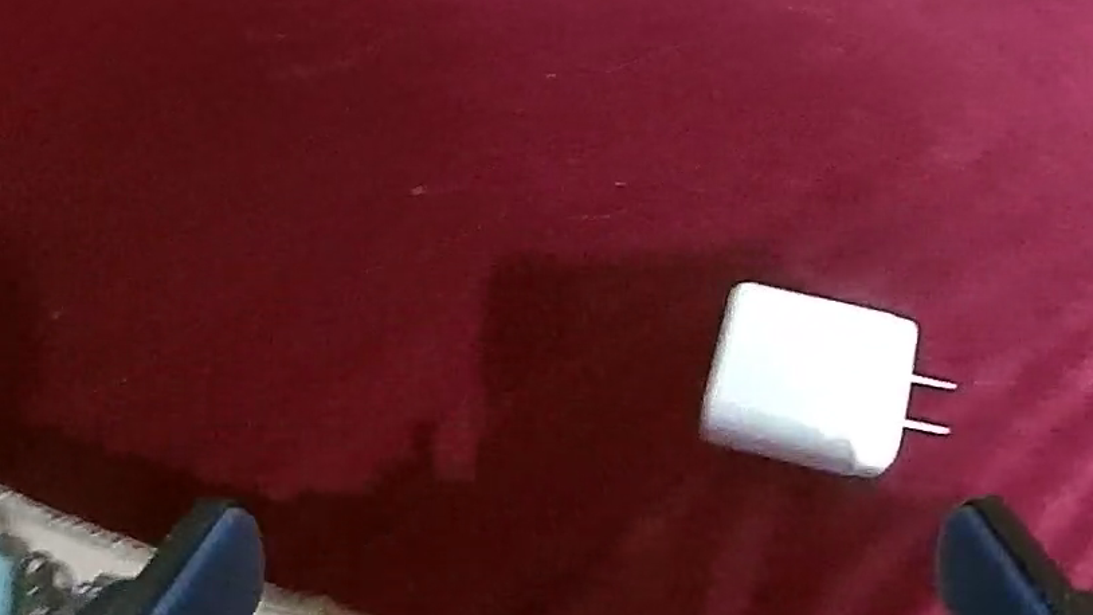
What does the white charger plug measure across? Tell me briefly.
That'd be about 5.3 centimetres.
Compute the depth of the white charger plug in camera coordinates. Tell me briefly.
About 20.6 centimetres from the camera.
